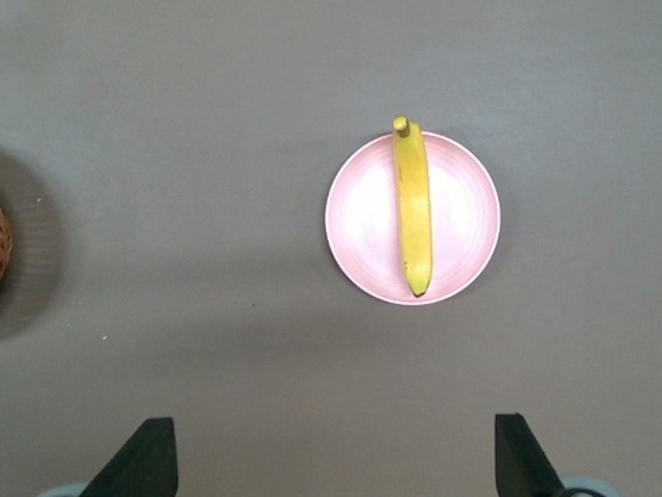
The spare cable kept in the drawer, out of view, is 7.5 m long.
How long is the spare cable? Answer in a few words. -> 7.5 m long
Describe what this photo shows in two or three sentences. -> A yellow banana lies across a round pink plate on a plain grey surface. Two dark gripper fingers show at the bottom edge of the view. At the left edge, a small part of a brown, woven-looking object is visible with a shadow around it.
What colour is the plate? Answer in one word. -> Pink
Give me the depth of the spot at pixel 214,261. -> 65.7cm
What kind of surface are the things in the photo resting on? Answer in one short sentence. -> They are on a plain, flat grey surface.
